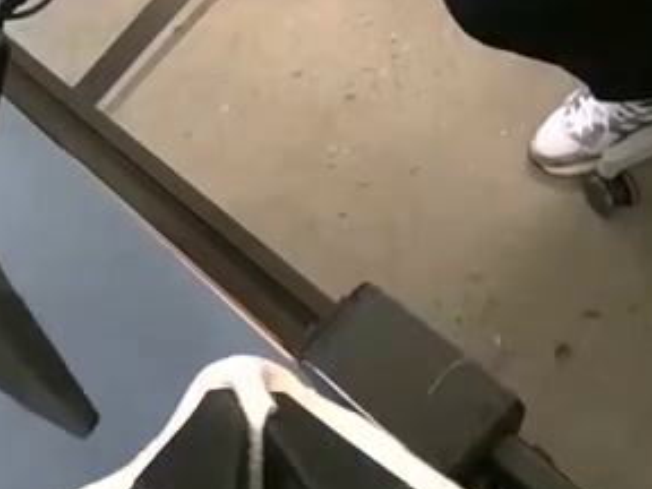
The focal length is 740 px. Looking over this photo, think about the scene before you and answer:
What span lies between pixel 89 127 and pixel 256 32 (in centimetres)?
106.2

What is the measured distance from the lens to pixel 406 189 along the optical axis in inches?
44.07

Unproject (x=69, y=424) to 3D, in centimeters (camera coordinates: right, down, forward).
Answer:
(-6.3, 4.4, 17.0)

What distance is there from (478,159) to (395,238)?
162mm

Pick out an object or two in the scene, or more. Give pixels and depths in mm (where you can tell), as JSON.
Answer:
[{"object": "white shirt", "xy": [236, 372]}, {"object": "black bracket", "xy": [413, 374], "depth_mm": 166}]

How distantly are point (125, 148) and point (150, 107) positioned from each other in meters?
1.05

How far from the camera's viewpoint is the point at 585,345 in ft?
3.23

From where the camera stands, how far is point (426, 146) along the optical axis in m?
1.14

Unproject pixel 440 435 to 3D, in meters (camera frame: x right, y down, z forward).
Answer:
(0.023, 0.041, 0.159)

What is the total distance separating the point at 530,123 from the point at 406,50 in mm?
229

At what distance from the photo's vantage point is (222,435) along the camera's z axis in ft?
0.28

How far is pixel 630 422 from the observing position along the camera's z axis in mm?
940

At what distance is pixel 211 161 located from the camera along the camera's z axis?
121.0cm

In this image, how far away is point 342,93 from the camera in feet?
3.96

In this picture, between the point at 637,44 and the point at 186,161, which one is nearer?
the point at 637,44

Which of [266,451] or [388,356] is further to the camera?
[388,356]

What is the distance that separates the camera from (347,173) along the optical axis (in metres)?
1.15

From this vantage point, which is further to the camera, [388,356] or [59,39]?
[59,39]
